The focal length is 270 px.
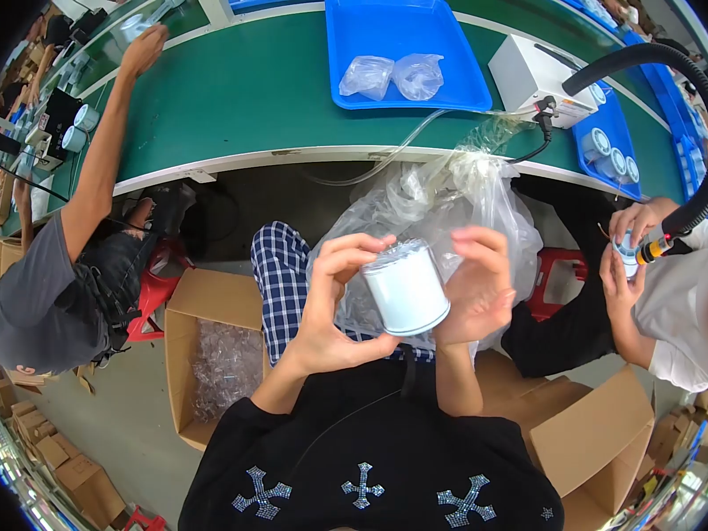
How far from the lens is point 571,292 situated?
1.107 metres

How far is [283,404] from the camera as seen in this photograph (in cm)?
31.5

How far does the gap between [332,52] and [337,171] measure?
0.719 metres

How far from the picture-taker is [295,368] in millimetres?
250

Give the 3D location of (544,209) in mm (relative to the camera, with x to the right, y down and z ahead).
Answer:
(984, -296, 1141)

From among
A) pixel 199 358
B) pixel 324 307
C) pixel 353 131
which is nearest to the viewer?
pixel 324 307

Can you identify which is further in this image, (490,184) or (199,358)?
(199,358)

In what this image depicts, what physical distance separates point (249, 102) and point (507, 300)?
0.461 metres

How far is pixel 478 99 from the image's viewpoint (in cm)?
33.8

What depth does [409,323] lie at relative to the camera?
0.199 meters

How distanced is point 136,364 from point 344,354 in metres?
1.402

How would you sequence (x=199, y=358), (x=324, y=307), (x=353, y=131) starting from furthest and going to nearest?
(x=199, y=358) → (x=353, y=131) → (x=324, y=307)

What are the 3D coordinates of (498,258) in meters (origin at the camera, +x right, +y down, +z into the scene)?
(0.109, -0.006, 0.185)

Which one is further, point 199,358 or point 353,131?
point 199,358

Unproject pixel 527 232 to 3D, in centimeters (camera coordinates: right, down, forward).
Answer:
(33.9, -6.7, 45.4)

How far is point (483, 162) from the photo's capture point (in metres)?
0.368

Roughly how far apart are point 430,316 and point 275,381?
0.629 feet

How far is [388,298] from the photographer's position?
19.7cm

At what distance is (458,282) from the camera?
0.259 metres

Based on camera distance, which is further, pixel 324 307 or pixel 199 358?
pixel 199 358

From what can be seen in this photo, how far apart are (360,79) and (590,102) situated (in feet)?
1.301

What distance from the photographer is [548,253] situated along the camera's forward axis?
104.1 centimetres

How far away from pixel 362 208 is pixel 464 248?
0.321 m
